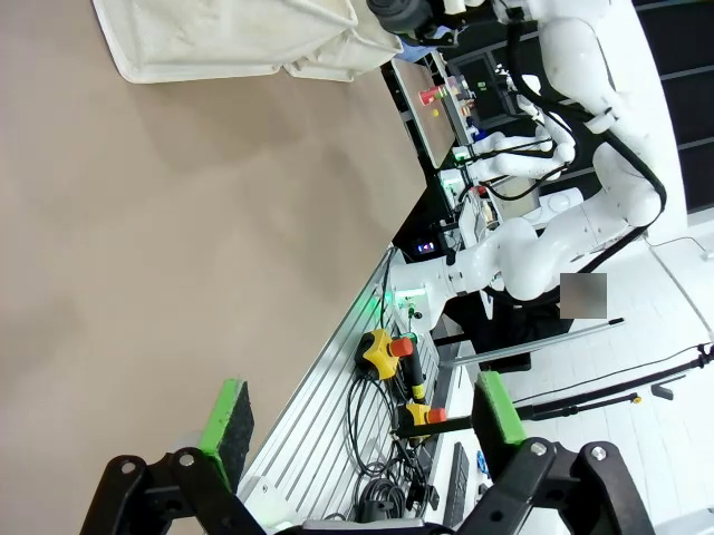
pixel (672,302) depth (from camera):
2640 millimeters.
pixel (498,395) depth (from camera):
129 millimeters.
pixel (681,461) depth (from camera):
1474 millimeters.
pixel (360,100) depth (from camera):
793 millimeters.
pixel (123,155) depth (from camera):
263 millimeters.
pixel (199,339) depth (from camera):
294 millimeters.
